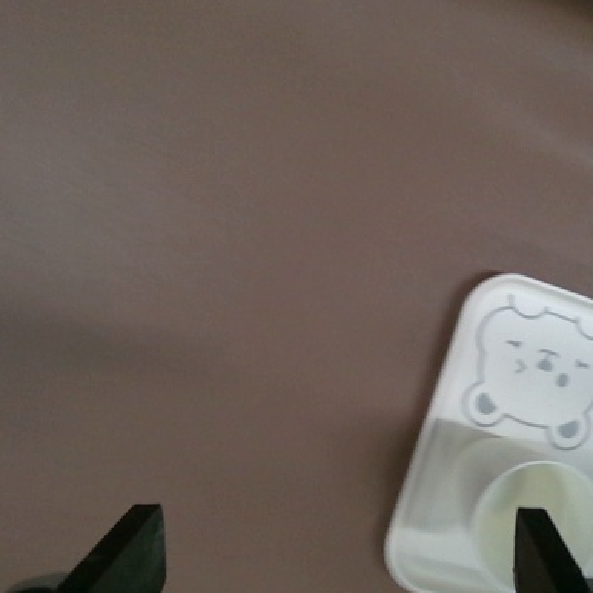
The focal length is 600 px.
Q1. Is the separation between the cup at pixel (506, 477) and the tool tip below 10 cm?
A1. No

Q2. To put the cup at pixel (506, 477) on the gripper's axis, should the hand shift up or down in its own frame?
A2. Down

